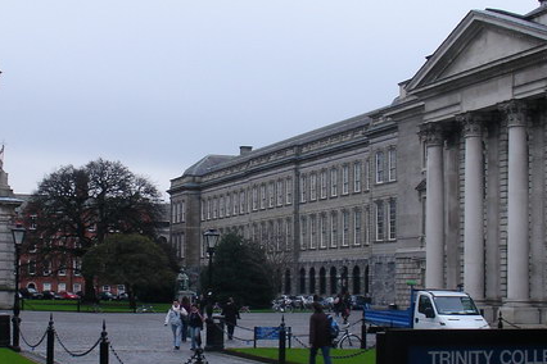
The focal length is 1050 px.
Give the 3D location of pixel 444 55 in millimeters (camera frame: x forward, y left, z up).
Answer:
(52511, -8338, 6173)

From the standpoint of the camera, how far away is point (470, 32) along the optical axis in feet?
166

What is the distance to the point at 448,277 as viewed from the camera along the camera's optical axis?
54.2 m

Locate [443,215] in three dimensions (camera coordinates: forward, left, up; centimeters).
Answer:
(5433, -862, -175)

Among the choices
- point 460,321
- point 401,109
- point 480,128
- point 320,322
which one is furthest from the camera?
point 401,109

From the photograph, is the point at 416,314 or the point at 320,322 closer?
the point at 320,322

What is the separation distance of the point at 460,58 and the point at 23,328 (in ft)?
81.2

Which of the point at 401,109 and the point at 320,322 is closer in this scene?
the point at 320,322

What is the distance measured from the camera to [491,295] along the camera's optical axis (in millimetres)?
50999

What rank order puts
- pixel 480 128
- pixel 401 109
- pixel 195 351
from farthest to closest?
pixel 401 109, pixel 480 128, pixel 195 351

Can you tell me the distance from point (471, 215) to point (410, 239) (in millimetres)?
10142

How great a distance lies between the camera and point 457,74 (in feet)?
168

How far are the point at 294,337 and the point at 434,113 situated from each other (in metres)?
21.2

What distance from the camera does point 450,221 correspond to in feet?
178

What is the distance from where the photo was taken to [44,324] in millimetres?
46856

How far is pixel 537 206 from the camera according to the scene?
48.0 meters

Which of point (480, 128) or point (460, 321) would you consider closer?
point (460, 321)

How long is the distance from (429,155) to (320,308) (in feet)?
109

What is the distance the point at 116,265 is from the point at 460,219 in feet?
97.8

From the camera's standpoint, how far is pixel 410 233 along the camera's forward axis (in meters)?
60.6

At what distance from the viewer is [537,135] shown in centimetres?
4815

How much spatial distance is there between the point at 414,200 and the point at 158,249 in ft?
79.4

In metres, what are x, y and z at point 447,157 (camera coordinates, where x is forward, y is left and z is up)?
(54.55, -8.83, 1.26)
